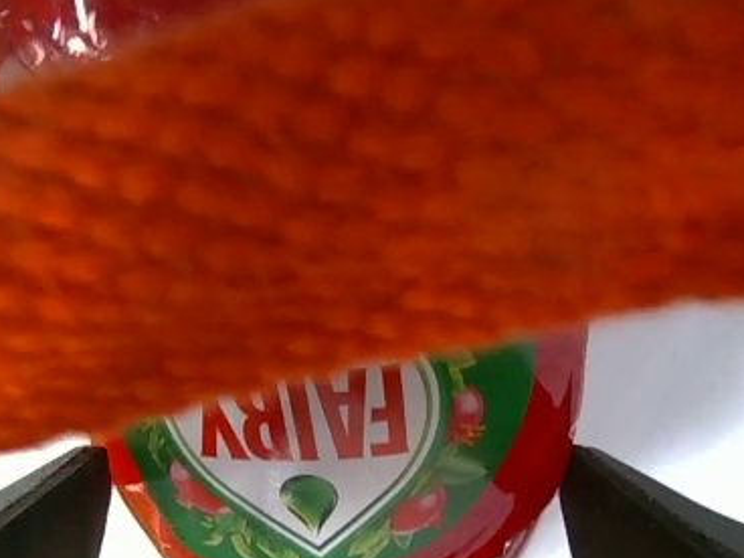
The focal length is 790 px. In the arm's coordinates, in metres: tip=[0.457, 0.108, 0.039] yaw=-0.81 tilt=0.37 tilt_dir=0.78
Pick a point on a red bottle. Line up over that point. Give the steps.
Red bottle: pixel (334, 512)
Where the gripper would land: (332, 463)
Gap right in the picture ≈ 0.000 m
Gap up in the picture ≈ 0.012 m (measured parallel to the ground, though from here the point appears below the landing spot)
Picture right, in the arm's axes = (cos(yaw), sin(yaw)) = (cos(-0.81), sin(-0.81)) = (0.689, -0.724)
Picture up, in the arm's axes = (-sin(yaw), cos(yaw)) = (0.724, 0.689)
Move = gap right * picture right + gap up * picture up = 0.000 * (0.689, -0.724) + 0.012 * (0.724, 0.689) = (0.009, 0.008) m
Target = tip + move = (0.457, 0.108) + (0.009, 0.008) = (0.466, 0.116) m
Length of the move = sqrt(0.009^2 + 0.008^2) = 0.012 m
Already lined up (within 0.02 m)? 0.012 < 0.02, so yes
